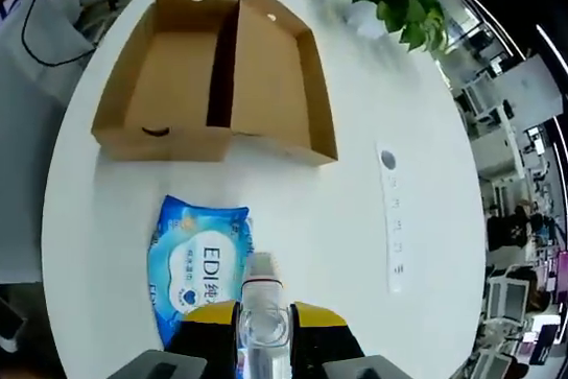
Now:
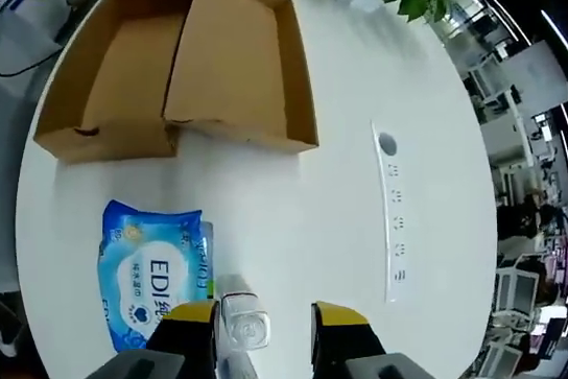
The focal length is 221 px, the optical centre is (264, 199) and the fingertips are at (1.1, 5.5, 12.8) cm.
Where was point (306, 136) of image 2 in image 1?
[328, 151]
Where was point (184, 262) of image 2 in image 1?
[233, 249]
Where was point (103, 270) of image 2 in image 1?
[155, 257]
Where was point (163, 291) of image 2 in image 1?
[213, 275]
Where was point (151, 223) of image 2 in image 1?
[206, 216]
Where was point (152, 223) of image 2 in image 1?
[207, 216]
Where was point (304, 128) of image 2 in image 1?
[326, 145]
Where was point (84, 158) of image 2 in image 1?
[133, 155]
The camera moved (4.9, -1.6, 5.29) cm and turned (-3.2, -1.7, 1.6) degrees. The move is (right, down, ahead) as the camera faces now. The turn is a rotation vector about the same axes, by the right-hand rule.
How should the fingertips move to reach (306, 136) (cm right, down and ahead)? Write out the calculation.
Same point in image 1: (328, 151)
Lens distortion: small
Without the rotation = (328, 151) rotated by (3.2, 1.7, -1.6) degrees = (335, 135)
Parallax in x = 335 - 306 = 29 px
Pixels from centre = 335 - 264 = 71 px
Depth = (focal length * move right - pixels from centre * move ahead) / parallax = (221 * 4.9 - 71 * 5.29) / 29 = (1082.9 - 375.59) / 29 = 707.31 / 29 = 24.4 cm
Right of the camera: about 4.8 cm
Down from the camera: about -7.1 cm
From the fingertips = (right, down, depth) - fingertips = (4.8, -7.1, 24.4) - (1.1, 5.5, 12.8) = (3.7, -12.6, 11.6) cm
Between the fingers? no
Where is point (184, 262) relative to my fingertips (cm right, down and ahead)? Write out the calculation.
Same point in image 1: (233, 249)
Lens distortion: too large to triangulate
Depth by eye: about 19.1 cm
Right of the camera: about -7.5 cm
Down from the camera: about 5.9 cm
From the fingertips = (right, down, depth) - fingertips = (-7.5, 5.9, 19.1) - (1.1, 5.5, 12.8) = (-8.6, 0.4, 6.3) cm
Between the fingers? no
